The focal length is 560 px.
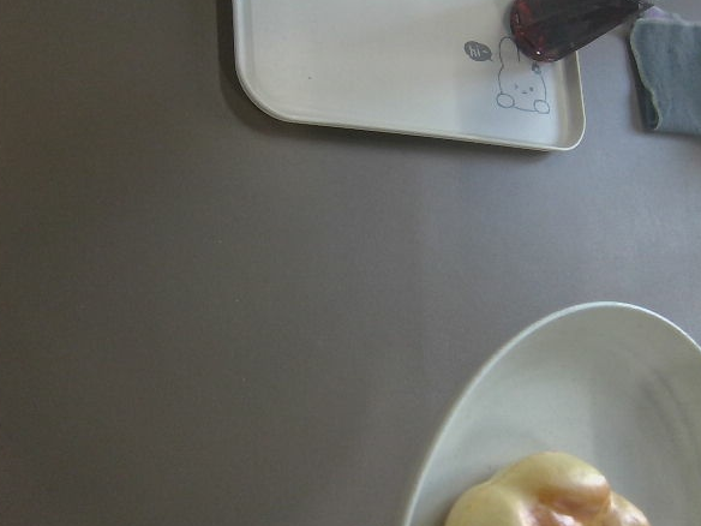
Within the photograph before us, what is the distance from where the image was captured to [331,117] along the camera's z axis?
372 millimetres

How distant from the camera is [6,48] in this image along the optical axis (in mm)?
286

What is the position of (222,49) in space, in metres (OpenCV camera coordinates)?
(-0.079, -0.131, 0.344)

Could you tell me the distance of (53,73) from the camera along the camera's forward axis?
29.5cm

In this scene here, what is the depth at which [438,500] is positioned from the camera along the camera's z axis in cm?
17.0

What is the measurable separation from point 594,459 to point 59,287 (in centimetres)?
26.0

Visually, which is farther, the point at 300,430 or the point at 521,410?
the point at 300,430

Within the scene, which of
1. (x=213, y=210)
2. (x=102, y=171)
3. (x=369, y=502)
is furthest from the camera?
(x=369, y=502)

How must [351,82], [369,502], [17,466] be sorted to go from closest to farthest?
[17,466]
[369,502]
[351,82]

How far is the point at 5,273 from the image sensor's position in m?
0.27

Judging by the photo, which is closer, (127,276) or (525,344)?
(525,344)

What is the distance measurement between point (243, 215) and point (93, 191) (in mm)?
83

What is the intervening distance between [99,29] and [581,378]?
0.992 feet

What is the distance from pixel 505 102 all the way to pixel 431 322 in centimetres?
19.5

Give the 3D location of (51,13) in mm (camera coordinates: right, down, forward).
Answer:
(-161, -134, 299)

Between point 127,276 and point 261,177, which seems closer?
point 127,276

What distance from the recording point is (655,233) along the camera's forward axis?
0.53m

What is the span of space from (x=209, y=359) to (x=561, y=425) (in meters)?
0.19

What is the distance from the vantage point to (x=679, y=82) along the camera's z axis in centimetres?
57.9

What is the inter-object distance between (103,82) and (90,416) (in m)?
0.18

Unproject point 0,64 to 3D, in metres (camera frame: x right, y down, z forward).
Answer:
(-0.179, -0.102, 0.284)

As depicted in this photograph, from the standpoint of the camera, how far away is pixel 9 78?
11.22 inches

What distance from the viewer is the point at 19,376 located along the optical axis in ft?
0.89
